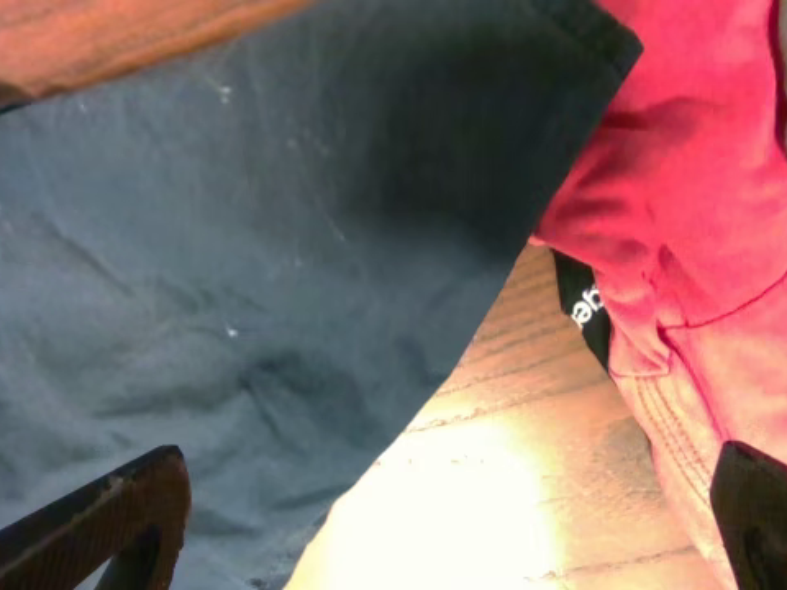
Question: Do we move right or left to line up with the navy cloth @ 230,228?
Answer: left

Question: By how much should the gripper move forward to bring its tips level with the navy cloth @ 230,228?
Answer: about 12.4 cm

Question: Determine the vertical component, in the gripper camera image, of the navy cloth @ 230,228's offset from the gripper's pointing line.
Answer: up 0.9 cm

